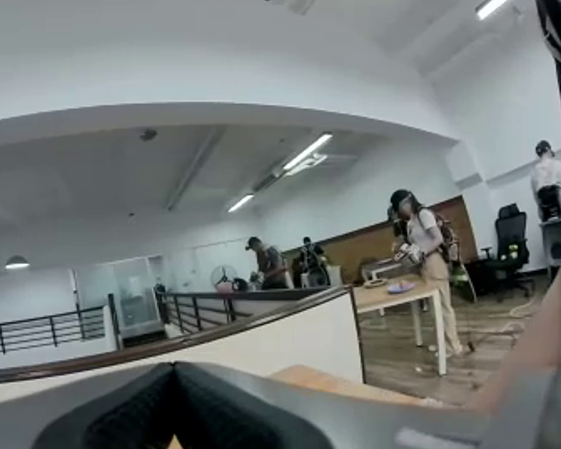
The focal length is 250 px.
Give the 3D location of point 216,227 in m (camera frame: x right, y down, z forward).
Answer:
(-1.321, 0.062, 5.208)

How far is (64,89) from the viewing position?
83.6cm

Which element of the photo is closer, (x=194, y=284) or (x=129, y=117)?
(x=129, y=117)

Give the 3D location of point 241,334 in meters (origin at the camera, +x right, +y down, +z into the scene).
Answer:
(-0.144, 0.466, 1.011)

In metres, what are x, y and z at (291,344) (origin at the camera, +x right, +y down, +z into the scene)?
(0.075, 0.550, 1.137)

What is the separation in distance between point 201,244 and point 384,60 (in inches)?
168.45

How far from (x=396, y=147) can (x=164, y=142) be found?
399.2 cm

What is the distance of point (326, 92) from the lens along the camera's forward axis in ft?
6.570

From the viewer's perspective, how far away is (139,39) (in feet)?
3.844

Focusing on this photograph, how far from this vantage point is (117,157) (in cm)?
283.1

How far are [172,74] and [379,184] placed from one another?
180.24 inches

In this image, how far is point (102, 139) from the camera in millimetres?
2389

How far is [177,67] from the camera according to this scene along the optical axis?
1259 mm

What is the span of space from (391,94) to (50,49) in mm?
3098

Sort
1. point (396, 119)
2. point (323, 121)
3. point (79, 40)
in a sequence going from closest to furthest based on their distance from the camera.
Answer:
point (79, 40), point (323, 121), point (396, 119)

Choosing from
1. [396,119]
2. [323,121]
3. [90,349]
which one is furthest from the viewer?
[90,349]

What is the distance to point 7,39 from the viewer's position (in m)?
0.678

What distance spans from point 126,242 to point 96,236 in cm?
60.8

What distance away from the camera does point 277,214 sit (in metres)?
5.696

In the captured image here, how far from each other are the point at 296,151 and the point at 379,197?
183.9 centimetres

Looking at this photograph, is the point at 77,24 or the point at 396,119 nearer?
the point at 77,24

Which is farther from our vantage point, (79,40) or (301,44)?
(301,44)

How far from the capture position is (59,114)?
817 millimetres
